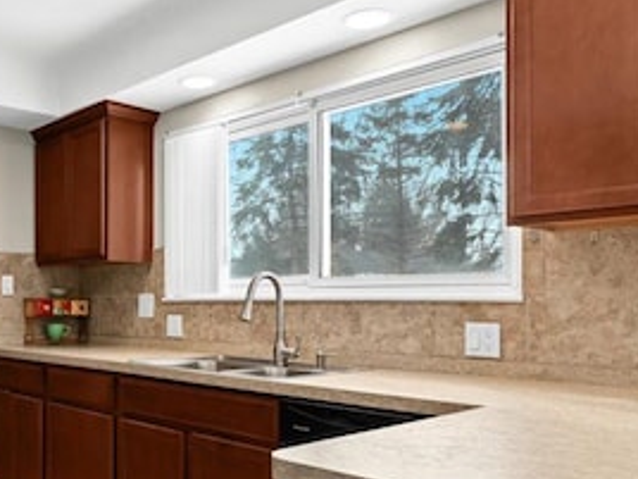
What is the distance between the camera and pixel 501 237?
106 inches

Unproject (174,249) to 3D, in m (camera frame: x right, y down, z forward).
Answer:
(-0.77, 0.05, 3.74)

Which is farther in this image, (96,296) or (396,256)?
(96,296)

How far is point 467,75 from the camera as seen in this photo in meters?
2.81

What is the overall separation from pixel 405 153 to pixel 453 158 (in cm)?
21

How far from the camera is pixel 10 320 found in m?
3.87

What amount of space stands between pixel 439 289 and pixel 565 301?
452 millimetres

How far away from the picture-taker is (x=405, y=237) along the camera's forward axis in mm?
2972

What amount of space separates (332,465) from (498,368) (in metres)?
1.61

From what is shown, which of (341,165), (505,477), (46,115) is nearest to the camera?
(505,477)

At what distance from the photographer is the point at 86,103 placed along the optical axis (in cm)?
368

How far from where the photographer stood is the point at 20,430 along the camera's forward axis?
3.40m

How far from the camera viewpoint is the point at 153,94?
3.56m

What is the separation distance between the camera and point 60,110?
150 inches

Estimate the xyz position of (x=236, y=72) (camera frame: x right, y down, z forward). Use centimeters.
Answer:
(-39, -75, 332)

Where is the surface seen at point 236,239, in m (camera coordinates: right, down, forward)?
(-0.42, 0.00, 3.59)

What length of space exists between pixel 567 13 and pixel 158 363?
1.79 metres

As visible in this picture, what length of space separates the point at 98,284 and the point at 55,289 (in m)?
0.26

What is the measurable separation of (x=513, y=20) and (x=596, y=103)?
0.35 metres

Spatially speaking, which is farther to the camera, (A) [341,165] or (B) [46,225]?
(B) [46,225]

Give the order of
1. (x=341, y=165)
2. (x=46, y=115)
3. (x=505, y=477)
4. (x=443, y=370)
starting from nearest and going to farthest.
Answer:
(x=505, y=477) → (x=443, y=370) → (x=341, y=165) → (x=46, y=115)

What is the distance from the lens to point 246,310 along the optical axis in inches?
106
